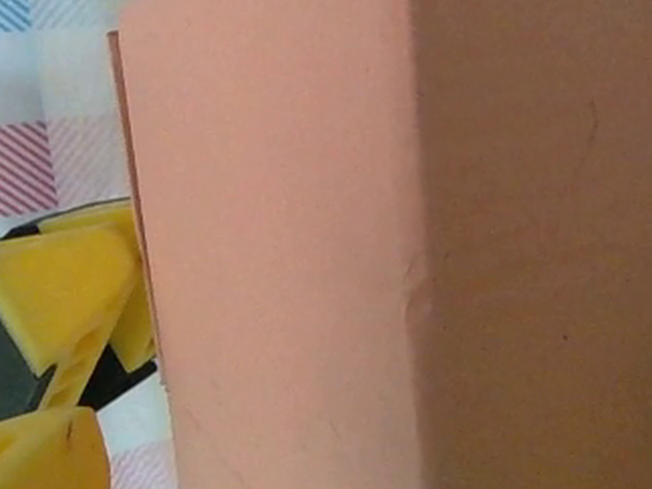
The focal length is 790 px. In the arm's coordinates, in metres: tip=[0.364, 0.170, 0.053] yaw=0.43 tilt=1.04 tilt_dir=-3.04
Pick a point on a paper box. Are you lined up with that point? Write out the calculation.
Paper box: pixel (401, 109)
Going straight down, the gripper lands at: (411, 445)
Gap right in the picture ≈ 0.003 m
Gap up in the picture ≈ 0.040 m
Picture right, in the arm's axes = (cos(yaw), sin(yaw)) = (cos(0.43), sin(0.43)) = (0.909, 0.417)
Picture up, in the arm's axes = (-sin(yaw), cos(yaw)) = (-0.417, 0.909)
Move = gap right * picture right + gap up * picture up = 0.003 * (0.909, 0.417) + 0.040 * (-0.417, 0.909) = (-0.014, 0.038) m
New position = tip + move = (0.364, 0.170) + (-0.014, 0.038) = (0.350, 0.208) m
Distance to move = sqrt((-0.014)^2 + 0.038^2) = 0.040 m
Lined up (within 0.02 m)? 0.040 >= 0.02, so no
